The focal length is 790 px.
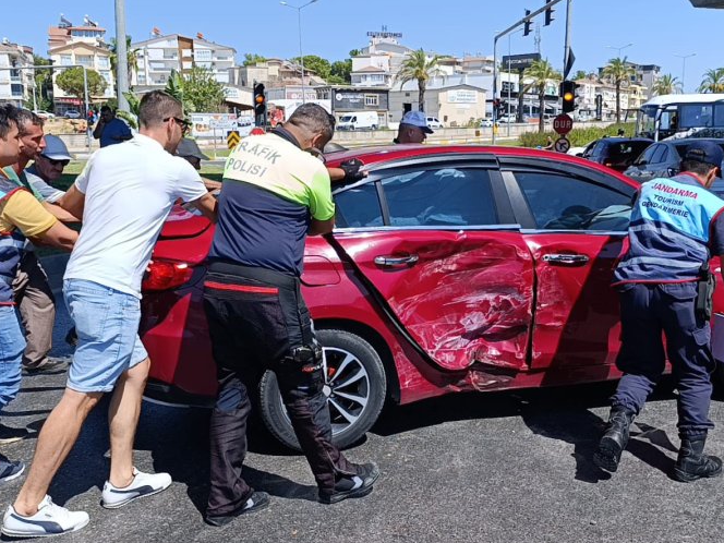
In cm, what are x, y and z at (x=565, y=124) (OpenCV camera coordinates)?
(543, -391, 2102)

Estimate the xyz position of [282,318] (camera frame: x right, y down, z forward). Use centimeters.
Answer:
(-34, 20, 338)

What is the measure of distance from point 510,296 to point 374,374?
0.91m

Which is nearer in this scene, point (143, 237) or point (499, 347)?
point (143, 237)

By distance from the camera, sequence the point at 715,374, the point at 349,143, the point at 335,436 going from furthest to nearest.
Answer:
1. the point at 349,143
2. the point at 715,374
3. the point at 335,436

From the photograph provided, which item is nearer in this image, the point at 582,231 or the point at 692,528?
the point at 692,528

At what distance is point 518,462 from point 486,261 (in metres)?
1.10

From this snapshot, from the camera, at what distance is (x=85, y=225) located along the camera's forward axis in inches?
137

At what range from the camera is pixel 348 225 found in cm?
425

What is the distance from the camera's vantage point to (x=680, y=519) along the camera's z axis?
3560 millimetres

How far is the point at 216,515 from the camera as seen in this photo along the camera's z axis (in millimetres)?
3549

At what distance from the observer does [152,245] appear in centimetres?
358

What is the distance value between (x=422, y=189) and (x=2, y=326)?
2277 mm

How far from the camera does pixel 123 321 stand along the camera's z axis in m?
3.48

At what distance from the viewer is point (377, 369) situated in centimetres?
420

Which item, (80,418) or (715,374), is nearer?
(80,418)

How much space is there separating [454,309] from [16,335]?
2219 millimetres

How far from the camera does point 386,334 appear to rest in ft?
13.9

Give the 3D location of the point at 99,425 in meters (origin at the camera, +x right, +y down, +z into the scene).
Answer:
(-1.57, 0.92, 4.80)

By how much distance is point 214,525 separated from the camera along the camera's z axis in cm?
355

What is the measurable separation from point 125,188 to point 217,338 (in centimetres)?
76

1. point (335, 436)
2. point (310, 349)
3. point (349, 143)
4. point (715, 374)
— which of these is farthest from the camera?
point (349, 143)

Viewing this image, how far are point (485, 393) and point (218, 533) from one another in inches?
86.6
